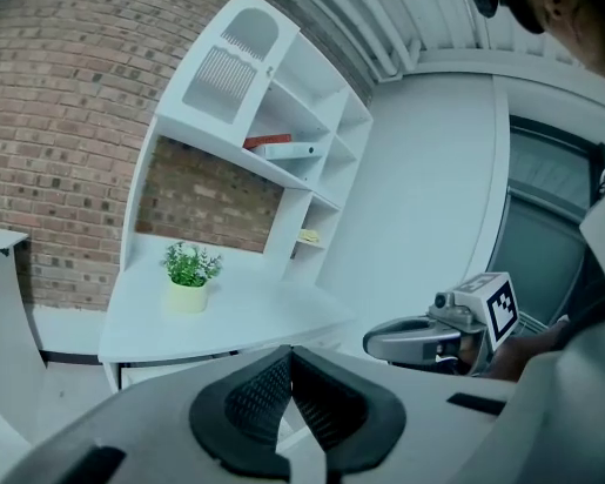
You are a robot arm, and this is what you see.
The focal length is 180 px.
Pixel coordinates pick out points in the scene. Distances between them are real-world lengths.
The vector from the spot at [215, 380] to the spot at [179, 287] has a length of 17.5 in.
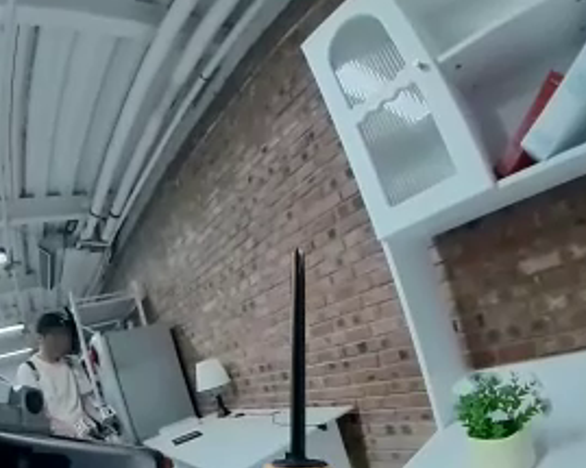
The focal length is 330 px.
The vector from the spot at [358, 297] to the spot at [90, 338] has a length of 93.8 in.
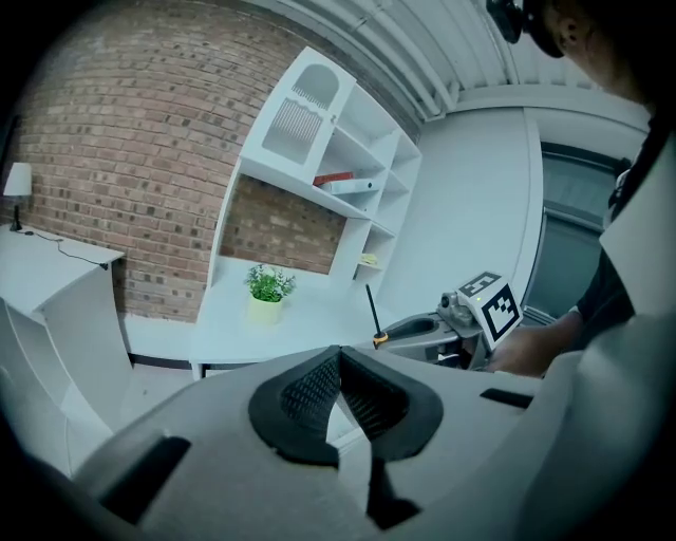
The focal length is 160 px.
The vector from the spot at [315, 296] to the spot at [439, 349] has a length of 29.5 in.
